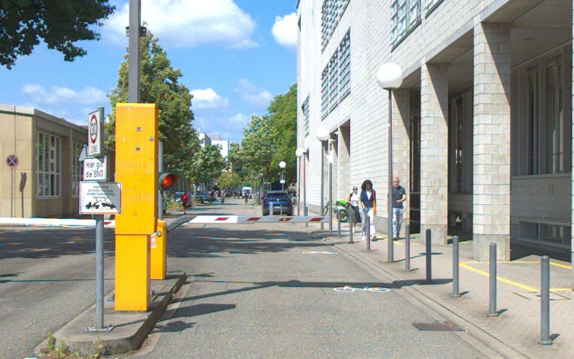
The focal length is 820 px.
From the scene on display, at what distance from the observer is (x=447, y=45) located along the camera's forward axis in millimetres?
20009

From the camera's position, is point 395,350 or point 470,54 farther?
point 470,54

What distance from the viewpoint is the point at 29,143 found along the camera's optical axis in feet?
123

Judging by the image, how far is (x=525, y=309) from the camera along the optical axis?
1024 centimetres

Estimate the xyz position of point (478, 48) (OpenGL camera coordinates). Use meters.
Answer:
(4.04, 2.64, -17.27)

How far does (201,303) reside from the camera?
1095 cm

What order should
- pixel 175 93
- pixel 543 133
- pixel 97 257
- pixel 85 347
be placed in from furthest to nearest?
pixel 175 93 > pixel 543 133 > pixel 97 257 > pixel 85 347

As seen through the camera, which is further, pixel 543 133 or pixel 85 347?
pixel 543 133

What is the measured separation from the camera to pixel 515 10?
15.9 m

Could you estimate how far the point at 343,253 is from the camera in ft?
67.0

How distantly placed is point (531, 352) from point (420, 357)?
110 centimetres

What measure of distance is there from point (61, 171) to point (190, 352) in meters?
39.0

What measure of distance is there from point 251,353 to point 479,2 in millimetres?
11769

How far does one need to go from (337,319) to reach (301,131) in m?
66.8

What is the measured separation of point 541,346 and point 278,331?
2.77m

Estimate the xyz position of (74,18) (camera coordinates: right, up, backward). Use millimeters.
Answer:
(-5911, 4274, -23033)

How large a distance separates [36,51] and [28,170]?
12513mm

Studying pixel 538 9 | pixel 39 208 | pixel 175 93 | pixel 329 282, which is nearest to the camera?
pixel 329 282

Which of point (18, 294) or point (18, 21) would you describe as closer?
point (18, 294)

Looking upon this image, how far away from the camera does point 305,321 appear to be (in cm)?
967

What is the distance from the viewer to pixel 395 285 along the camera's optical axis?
1338 centimetres

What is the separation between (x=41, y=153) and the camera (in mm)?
41290

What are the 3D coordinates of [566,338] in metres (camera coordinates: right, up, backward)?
(2.84, -1.54, -8.26)
